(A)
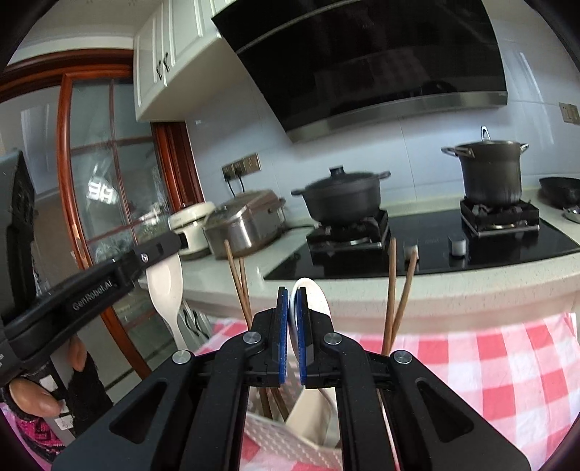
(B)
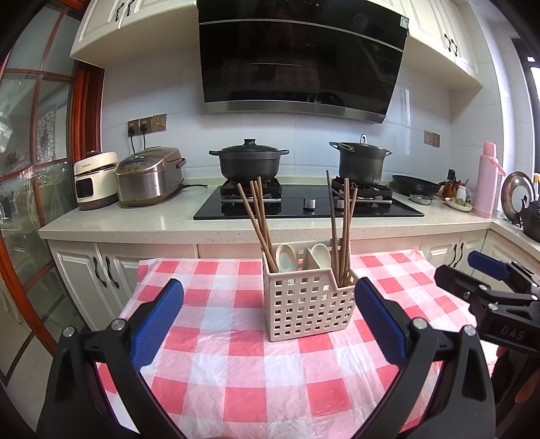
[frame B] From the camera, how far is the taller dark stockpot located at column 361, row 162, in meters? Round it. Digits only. 0.72
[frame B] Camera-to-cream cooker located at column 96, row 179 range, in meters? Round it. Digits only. 0.65
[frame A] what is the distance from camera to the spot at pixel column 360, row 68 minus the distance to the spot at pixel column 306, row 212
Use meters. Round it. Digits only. -0.50
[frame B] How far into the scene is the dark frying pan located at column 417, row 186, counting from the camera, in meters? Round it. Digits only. 0.88
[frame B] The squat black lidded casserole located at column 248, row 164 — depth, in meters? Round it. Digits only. 0.68
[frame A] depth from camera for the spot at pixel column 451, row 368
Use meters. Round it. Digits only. 0.24
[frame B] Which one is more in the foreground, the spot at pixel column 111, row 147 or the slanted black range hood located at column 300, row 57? slanted black range hood located at column 300, row 57
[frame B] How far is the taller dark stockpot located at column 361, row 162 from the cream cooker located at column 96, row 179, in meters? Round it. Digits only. 1.10
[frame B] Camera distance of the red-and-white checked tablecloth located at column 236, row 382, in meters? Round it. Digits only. 0.23
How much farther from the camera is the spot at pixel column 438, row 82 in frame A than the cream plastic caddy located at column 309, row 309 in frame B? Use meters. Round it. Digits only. 0.19
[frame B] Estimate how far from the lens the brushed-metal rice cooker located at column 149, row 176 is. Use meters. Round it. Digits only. 0.66
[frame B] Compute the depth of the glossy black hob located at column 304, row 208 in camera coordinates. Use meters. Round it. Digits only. 0.67
